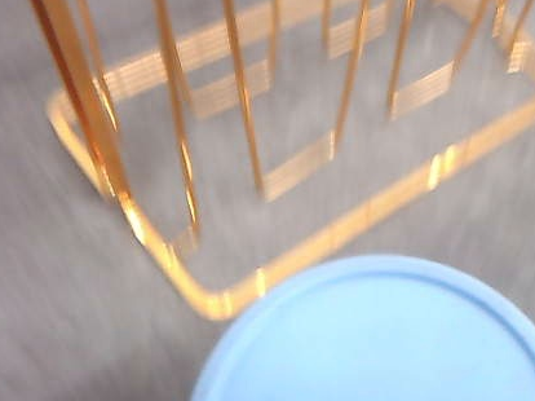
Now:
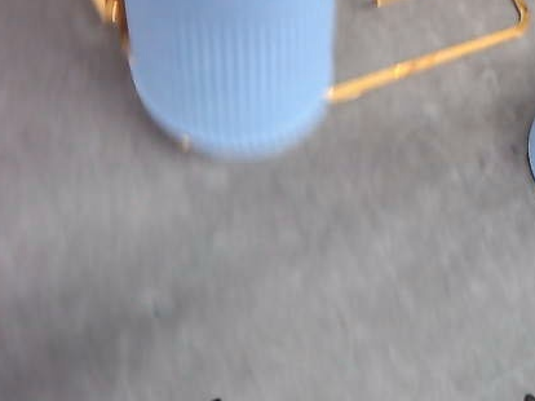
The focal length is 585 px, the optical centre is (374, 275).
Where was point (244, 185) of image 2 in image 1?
hidden
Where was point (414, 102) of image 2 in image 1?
[460, 197]
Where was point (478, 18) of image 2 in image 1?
[506, 93]
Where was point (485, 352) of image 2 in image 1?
out of view
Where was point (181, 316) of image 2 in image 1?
out of view
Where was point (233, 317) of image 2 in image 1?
out of view
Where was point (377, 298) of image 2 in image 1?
out of view
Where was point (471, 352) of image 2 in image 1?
out of view
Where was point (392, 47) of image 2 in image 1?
[419, 144]
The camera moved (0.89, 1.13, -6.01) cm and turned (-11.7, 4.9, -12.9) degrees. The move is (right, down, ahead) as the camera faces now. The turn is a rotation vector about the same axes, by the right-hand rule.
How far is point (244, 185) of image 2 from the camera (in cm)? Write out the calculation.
Same point in image 1: hidden, so can't triangulate
Estimated depth ≈ 28.9 cm
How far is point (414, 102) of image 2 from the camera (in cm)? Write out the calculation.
Same point in image 1: (460, 197)
Lens distortion: small
With the camera's turn undone = (460, 197) rotated by (11.7, -4.9, 12.9) degrees = (442, 89)
Parallax in x = 442 - 414 = 28 px
Pixels from centre = 442 - 374 = 68 px
Depth = (focal length · move right - pixels from centre · move ahead) / parallax = (585 · 0.89 - 68 · (-6.01)) / 28 = (520.65 - (-408.68)) / 28 = 929.33 / 28 = 33.2 cm
